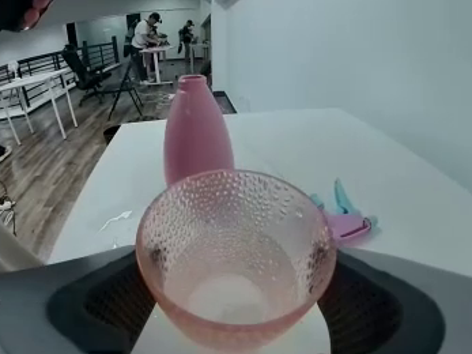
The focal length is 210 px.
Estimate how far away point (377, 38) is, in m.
0.463
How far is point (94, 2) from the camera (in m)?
3.951
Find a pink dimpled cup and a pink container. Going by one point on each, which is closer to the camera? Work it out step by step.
Pink dimpled cup: at (236, 252), depth ~ 10.3 cm
Pink container: at (196, 136), depth ~ 20.0 cm
Comparison: 10.3 < 20.0
Closer to the camera: pink dimpled cup
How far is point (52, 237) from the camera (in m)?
0.981
